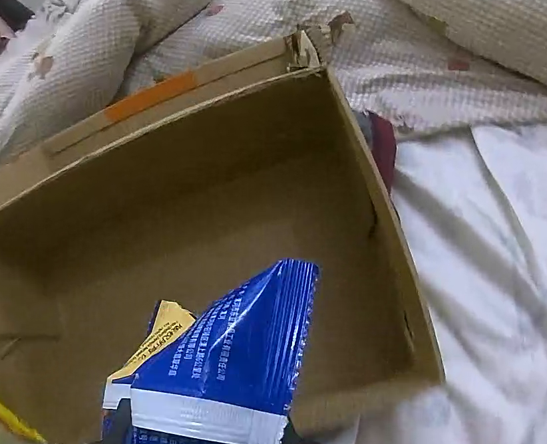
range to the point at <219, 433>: 0.08 metres
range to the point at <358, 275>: 0.29 metres
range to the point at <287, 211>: 0.31 metres
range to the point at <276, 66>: 0.38 metres
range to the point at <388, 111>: 0.37 metres
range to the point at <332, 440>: 0.21 metres
